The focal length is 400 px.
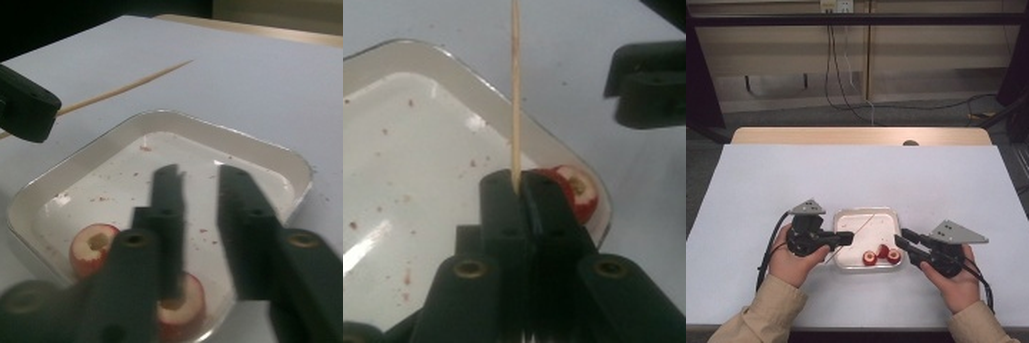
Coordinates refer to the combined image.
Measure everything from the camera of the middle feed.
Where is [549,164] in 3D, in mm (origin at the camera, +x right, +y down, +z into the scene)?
(19, -4, 225)

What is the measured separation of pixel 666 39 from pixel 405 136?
339 mm

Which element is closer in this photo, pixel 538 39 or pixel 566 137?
pixel 566 137

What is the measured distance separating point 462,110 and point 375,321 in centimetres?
12.6

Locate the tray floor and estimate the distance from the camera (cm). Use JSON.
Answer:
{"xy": [362, 199], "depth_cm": 16.6}

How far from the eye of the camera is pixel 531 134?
0.22 meters

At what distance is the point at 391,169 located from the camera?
18.2cm

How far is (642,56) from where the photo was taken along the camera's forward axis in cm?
17.7

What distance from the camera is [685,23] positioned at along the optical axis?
1.729ft

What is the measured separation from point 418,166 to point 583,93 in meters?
0.15

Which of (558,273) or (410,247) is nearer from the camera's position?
(558,273)

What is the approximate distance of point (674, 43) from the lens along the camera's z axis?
0.609ft

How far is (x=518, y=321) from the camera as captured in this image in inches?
2.84

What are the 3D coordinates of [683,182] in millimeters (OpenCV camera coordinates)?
(114, 8, 286)

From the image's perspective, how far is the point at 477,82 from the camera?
226mm

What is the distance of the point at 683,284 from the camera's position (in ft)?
0.75

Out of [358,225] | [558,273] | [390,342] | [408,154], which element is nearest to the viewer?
[390,342]

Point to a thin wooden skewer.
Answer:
[514, 77]

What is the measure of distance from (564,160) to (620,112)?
0.182 ft
